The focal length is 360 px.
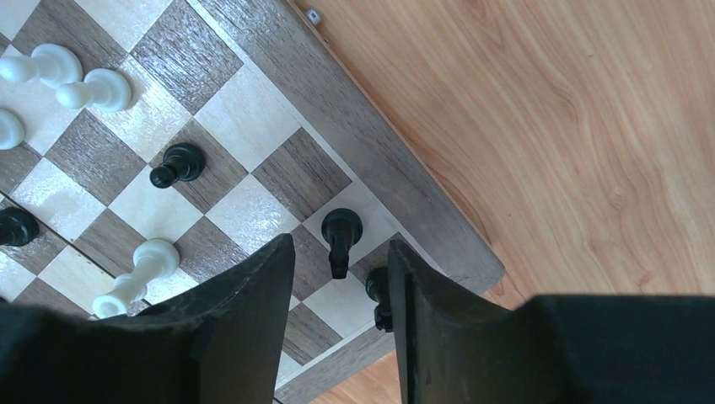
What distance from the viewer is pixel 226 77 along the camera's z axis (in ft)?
0.44

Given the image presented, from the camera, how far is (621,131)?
16.5 centimetres

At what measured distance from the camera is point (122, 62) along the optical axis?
5.25 inches

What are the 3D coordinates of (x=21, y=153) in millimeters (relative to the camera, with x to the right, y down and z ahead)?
(-137, -19, 147)

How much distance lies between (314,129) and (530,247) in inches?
5.12

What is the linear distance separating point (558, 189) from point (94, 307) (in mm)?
206

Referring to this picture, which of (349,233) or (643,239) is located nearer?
(349,233)

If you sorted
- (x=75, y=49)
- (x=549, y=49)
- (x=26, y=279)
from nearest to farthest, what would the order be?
(x=75, y=49), (x=549, y=49), (x=26, y=279)

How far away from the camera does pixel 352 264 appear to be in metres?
0.17

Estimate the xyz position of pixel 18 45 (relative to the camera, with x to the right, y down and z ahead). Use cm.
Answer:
(-12.3, -5.7, 13.1)

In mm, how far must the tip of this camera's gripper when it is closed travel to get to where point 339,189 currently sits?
22

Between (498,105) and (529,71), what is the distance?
0.02m

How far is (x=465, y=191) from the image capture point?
0.18 m

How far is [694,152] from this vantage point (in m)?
0.17

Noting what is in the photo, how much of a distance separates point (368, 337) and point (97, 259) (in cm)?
13.5

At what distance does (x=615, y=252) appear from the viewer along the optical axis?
7.49 inches

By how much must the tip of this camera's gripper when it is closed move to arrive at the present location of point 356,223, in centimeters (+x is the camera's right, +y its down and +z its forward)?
(0.7, -0.8, 0.5)

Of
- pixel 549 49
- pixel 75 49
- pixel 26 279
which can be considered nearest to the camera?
pixel 75 49

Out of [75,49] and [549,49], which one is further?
[549,49]

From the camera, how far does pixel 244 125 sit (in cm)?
14.2

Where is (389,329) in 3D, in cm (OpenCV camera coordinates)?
(1.5, 5.3, 14.7)

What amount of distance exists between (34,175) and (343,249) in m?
0.13

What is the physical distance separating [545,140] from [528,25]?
52mm

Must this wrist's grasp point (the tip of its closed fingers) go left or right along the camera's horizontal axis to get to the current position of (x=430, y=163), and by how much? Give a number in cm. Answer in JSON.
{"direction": "right", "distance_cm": 4.2}

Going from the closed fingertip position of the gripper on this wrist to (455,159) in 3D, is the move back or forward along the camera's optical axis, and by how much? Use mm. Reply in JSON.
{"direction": "forward", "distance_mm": 22}

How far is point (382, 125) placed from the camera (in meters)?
0.14

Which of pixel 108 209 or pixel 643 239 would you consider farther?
pixel 643 239
